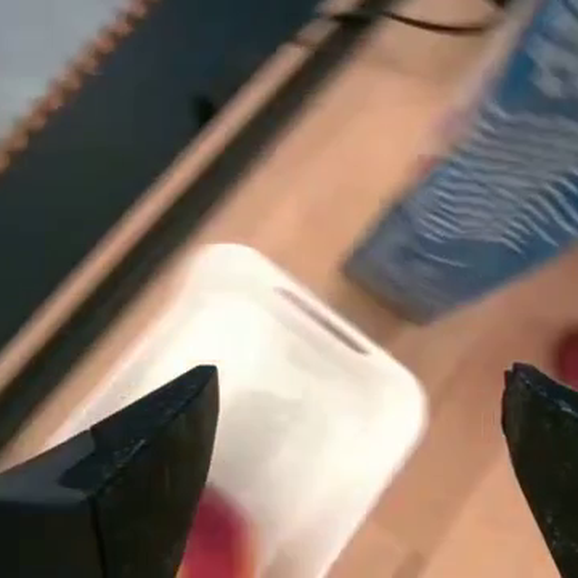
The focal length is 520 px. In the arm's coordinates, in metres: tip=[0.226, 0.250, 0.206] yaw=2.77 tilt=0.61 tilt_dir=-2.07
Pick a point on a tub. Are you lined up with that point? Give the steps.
Tub: at (268, 400)
Spot straight below the gripper: (293, 414)
Gap right in the image ≈ -0.015 m
Gap up in the image ≈ 0.007 m
Image right, in the arm's axes = (cos(yaw), sin(yaw)) = (cos(2.77), sin(2.77)) = (-0.932, 0.363)
Image up, in the arm's axes = (-sin(yaw), cos(yaw)) = (-0.363, -0.932)
Move = gap right * image right + gap up * image up = -0.015 * (-0.932, 0.363) + 0.007 * (-0.363, -0.932) = (0.011, -0.012) m
New position = tip + move = (0.226, 0.250) + (0.011, -0.012) = (0.237, 0.238) m
Distance to move = sqrt(0.011^2 + (-0.012)^2) = 0.016 m
Lined up (within 0.02 m)? 0.016 < 0.02, so yes
